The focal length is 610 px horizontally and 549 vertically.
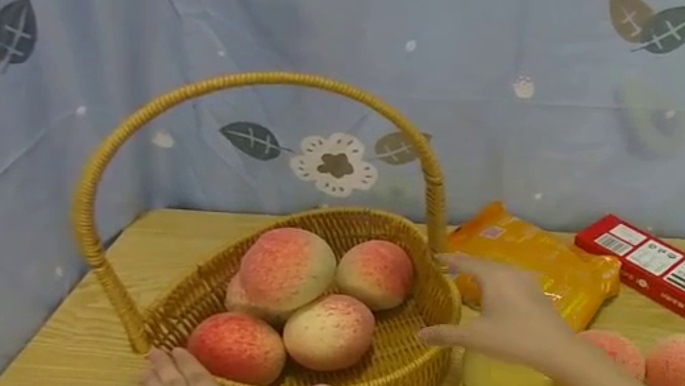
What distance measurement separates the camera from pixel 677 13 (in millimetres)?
540

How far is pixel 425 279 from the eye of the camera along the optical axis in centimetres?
60.1

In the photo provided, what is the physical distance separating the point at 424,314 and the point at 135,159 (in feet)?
1.219

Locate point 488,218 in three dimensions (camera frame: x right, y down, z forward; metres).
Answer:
(0.163, 0.029, 0.704)

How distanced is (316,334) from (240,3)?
1.161ft

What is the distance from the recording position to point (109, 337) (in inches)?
26.25

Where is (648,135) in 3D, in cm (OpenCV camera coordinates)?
(31.7, -7.5, 61.5)

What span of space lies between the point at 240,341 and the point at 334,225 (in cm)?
18.0

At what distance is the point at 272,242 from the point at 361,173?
235mm

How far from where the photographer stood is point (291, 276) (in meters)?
0.512

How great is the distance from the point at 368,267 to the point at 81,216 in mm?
227

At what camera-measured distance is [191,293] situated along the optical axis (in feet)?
1.956

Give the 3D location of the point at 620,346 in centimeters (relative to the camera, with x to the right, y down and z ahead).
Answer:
(22.2, 13.6, 45.8)

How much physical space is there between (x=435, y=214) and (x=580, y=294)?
18.0cm

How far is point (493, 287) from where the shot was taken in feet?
1.289

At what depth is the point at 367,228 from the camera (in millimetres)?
651

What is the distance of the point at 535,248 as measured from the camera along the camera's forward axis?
0.620m

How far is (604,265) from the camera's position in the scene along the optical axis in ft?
1.897
